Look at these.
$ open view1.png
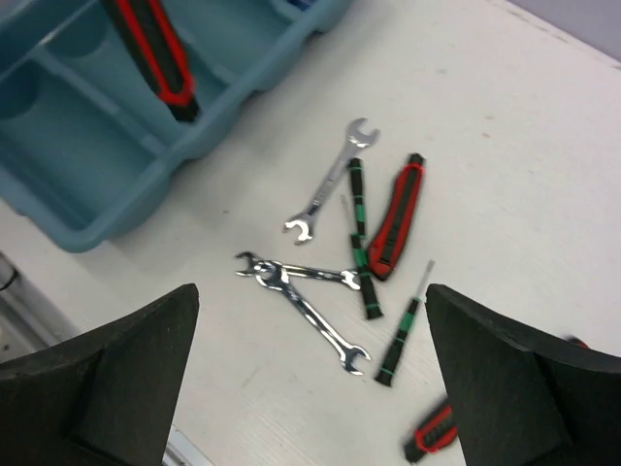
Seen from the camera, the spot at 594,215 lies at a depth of 45 cm.
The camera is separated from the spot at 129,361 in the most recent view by 10 cm.
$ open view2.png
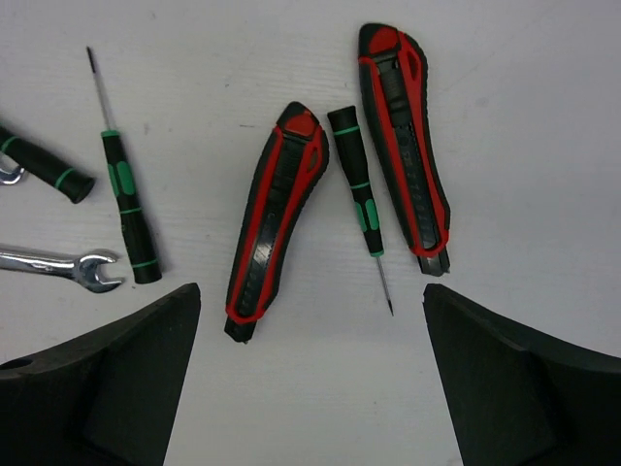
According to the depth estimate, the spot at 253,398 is 29 cm from the camera.
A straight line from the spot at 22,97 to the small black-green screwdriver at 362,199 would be 22 cm long.
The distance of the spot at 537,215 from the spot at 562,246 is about 3 cm.
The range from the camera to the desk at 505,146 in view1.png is 47 cm.
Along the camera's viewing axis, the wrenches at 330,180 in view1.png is 46 cm out.
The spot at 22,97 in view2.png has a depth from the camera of 23 cm.
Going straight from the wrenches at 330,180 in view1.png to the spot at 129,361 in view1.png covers 38 cm.
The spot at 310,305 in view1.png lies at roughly 42 cm from the camera.
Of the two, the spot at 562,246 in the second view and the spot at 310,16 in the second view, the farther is the spot at 562,246 in the second view.
